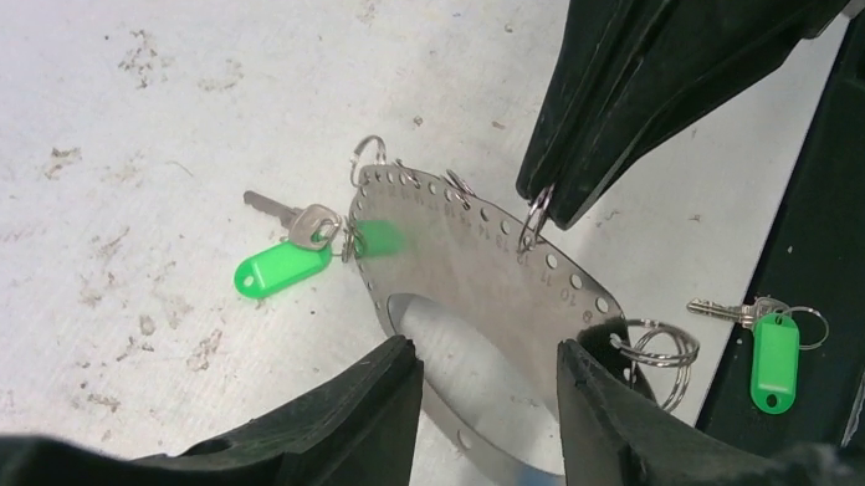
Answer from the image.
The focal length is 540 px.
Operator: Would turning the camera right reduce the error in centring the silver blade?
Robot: no
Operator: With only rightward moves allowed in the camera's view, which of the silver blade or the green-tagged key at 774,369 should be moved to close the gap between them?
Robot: the silver blade
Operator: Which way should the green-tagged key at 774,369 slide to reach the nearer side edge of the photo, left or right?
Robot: right
